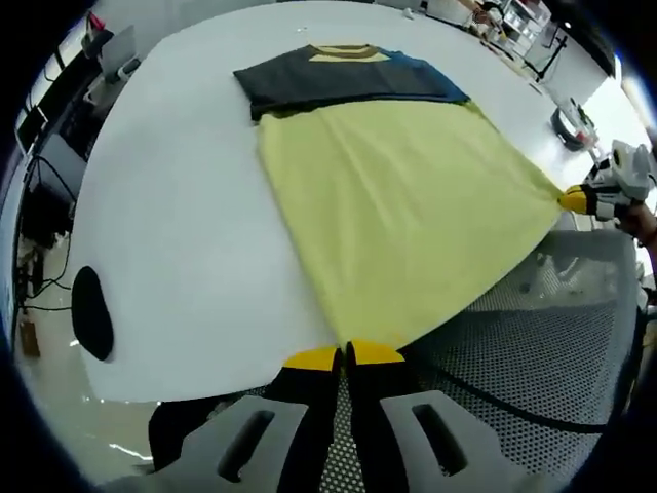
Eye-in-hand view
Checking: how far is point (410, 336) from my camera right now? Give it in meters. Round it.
0.13 meters

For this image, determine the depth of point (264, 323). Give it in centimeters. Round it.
15 centimeters

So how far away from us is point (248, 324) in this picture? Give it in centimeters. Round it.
14 centimeters

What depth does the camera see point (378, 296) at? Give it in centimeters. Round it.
15 centimeters

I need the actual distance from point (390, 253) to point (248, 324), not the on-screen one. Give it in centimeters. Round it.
12 centimeters

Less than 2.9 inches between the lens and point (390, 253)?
no

